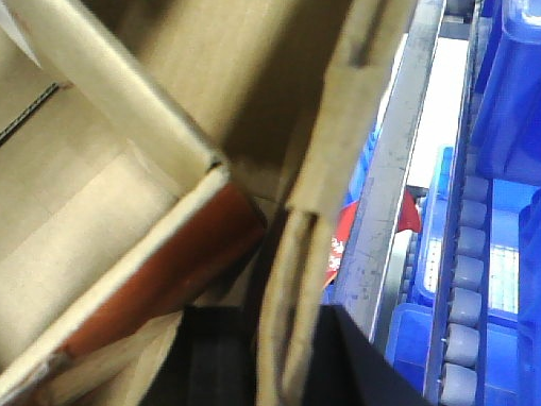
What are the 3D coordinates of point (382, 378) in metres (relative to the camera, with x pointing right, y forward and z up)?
(0.017, 0.083, -0.027)

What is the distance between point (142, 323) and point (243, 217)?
0.06 meters

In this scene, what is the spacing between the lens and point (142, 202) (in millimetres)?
277

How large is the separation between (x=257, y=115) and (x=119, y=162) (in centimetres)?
7.9

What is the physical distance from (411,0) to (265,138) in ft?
0.61

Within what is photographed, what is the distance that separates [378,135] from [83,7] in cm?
37.4

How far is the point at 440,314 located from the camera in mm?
445

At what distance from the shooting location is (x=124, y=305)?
13.4 cm

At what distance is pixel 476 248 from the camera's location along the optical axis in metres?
0.49

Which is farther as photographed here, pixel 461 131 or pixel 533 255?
pixel 461 131

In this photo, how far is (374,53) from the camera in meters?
0.09

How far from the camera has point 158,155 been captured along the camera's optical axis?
17.1 cm

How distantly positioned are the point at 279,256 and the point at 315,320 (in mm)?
12

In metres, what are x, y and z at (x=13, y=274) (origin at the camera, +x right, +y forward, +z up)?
(-0.133, 0.271, -0.037)

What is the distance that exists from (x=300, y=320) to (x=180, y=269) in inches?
2.84

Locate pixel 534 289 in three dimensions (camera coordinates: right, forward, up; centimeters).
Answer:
(21.2, 43.1, -7.0)

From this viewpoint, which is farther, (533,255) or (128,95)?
(533,255)

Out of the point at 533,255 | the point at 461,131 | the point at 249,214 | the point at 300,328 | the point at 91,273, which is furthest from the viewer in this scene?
the point at 461,131

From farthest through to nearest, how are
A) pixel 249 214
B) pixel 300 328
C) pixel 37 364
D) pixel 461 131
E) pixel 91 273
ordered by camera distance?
pixel 461 131
pixel 91 273
pixel 249 214
pixel 37 364
pixel 300 328

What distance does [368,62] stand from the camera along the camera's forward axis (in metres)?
0.09

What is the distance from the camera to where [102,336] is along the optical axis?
0.14 metres

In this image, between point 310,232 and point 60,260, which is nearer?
point 310,232

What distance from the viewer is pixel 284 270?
3.39 inches
